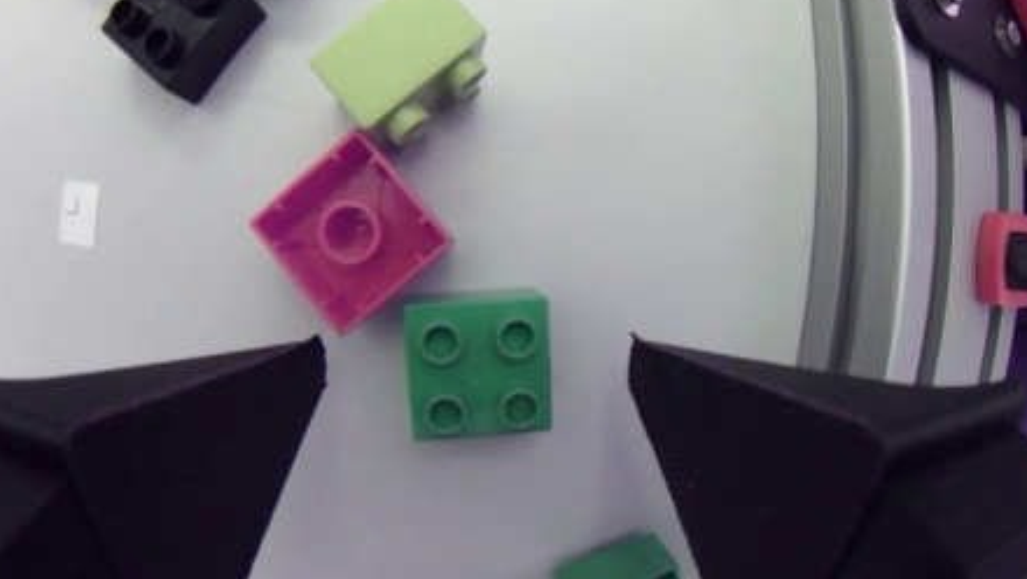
For my lab report, what is the width of the green brick at pixel (479, 377) (inches)? Answer: 1.2
